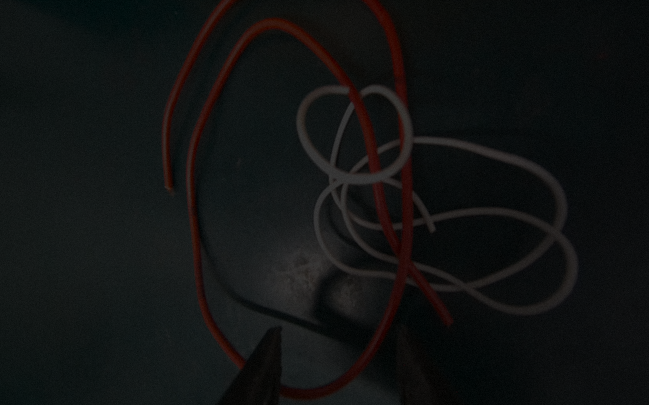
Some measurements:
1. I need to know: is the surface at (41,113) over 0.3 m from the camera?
No.
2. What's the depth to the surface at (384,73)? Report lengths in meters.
0.090
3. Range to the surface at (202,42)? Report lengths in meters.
0.113
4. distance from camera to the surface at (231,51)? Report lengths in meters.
0.108
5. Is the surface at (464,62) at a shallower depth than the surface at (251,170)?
Yes.
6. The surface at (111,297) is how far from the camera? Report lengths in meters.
0.160
